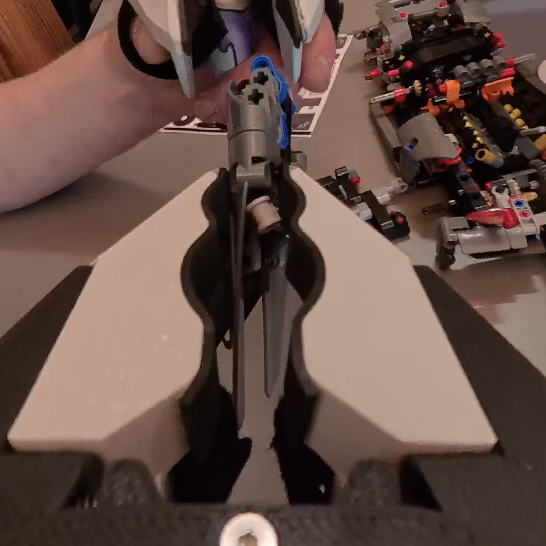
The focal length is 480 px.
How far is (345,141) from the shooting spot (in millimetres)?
367

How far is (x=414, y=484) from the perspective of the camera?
6.6 cm

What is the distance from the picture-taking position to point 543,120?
301 mm

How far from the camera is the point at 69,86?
0.321 m

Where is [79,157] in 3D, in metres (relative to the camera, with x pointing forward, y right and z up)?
(0.356, -0.151, 0.093)

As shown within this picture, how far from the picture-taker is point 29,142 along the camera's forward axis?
0.345 m

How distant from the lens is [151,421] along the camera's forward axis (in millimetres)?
68

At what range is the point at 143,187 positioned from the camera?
1.278ft

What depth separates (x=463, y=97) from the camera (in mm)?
318

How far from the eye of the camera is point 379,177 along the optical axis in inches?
13.34
